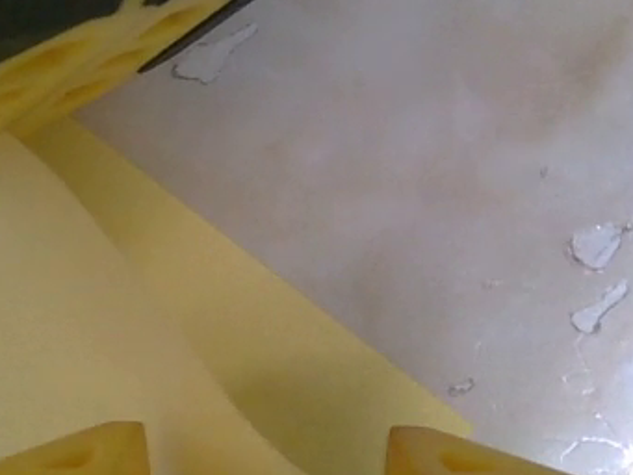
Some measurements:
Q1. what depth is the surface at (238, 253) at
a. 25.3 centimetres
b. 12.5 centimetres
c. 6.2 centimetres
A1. b. 12.5 centimetres

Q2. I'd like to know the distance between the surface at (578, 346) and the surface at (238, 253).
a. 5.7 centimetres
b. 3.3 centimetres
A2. a. 5.7 centimetres

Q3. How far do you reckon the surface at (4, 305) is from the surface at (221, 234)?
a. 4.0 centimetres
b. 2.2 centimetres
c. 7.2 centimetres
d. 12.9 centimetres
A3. a. 4.0 centimetres

